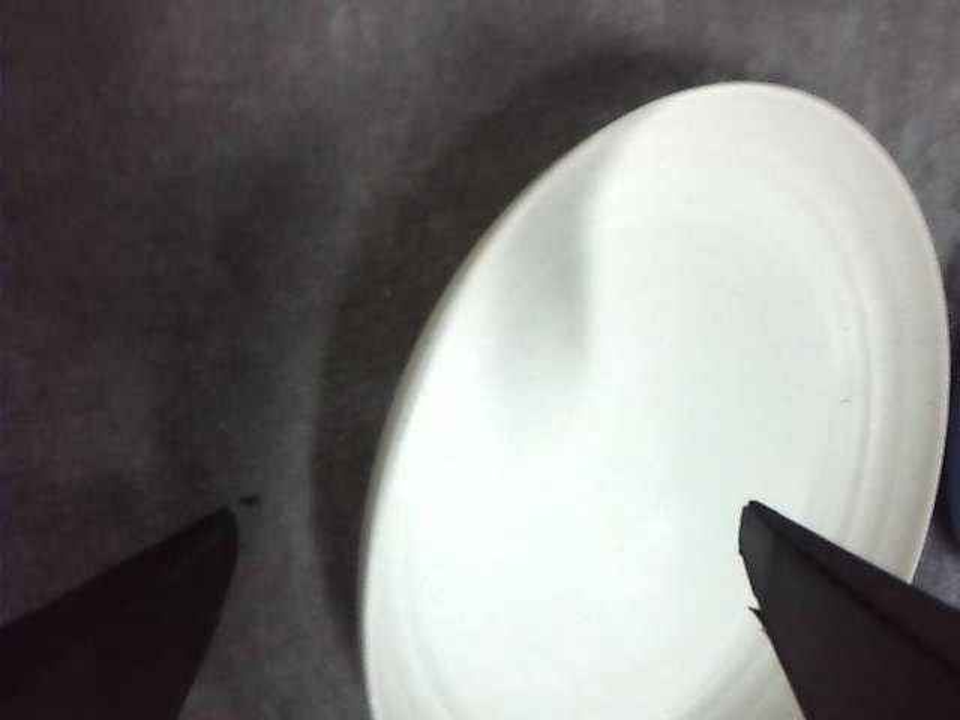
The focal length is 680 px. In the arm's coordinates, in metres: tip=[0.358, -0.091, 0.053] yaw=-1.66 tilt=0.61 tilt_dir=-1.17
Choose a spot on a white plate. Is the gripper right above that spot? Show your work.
White plate: at (695, 329)
Where the gripper would land: (428, 489)
Offset right in the image ≈ 0.084 m
Offset up in the image ≈ 0.033 m
Image right, in the arm's axes = (cos(yaw), sin(yaw)) = (cos(-1.66), sin(-1.66)) = (-0.089, -0.996)
Image up, in the arm's axes = (-sin(yaw), cos(yaw)) = (0.996, -0.089)
Move = offset right · image right + offset up · image up = 0.084 · (-0.089, -0.996) + 0.033 · (0.996, -0.089) = (0.025, -0.087) m
Target = tip + move = (0.358, -0.091) + (0.025, -0.087) = (0.383, -0.178) m
Length of the move = √(0.025² + (-0.087)²) = 0.091 m
Lined up (within 0.02 m)? 0.091 ≥ 0.02, so no
